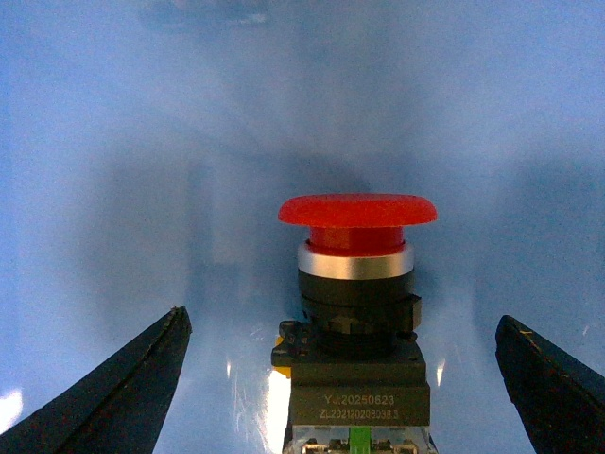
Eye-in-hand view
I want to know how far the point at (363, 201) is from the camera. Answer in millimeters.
89
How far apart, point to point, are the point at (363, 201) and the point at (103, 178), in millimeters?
88
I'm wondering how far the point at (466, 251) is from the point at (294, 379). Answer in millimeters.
70
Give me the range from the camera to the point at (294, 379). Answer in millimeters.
92
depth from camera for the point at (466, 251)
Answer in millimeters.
123
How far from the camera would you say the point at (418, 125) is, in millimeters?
123
